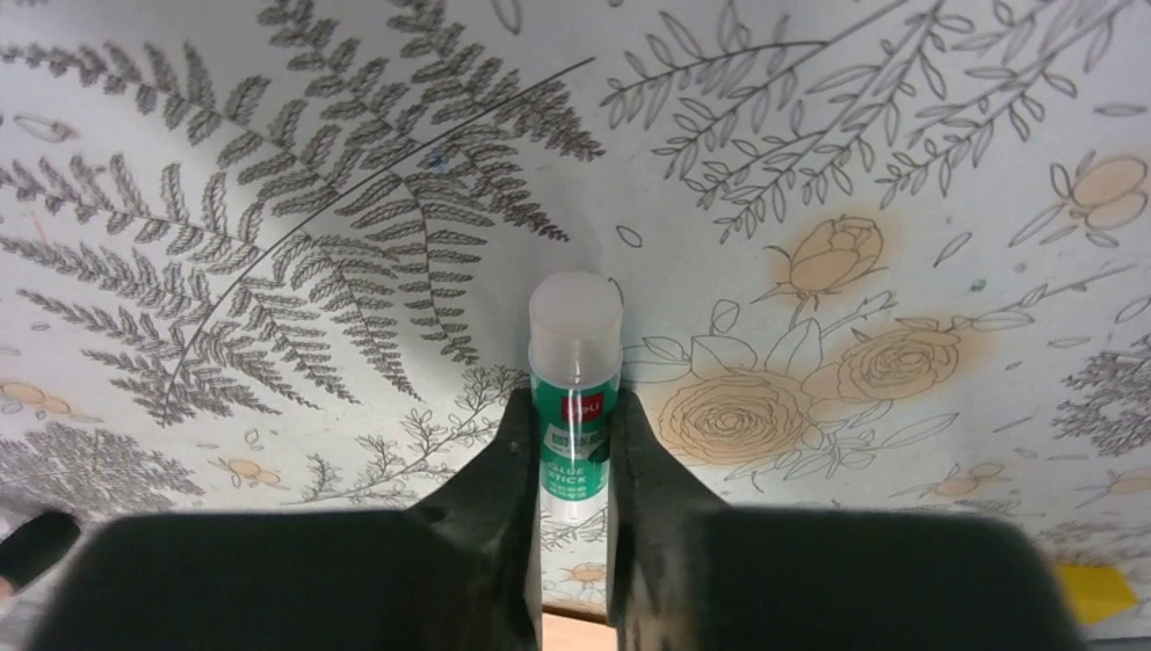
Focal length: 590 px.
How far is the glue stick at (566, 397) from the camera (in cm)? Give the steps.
Real span ≈ 1.7 cm
Edge pixels: (534, 397), (616, 397)
Span in the image = 616 − 534 = 82 px
Distance = focal length × real span ÷ span in the image = 590 × 1.7 ÷ 82 = 12.2 cm
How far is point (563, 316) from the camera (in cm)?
11.2
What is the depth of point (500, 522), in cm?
8.1
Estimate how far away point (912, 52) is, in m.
0.084
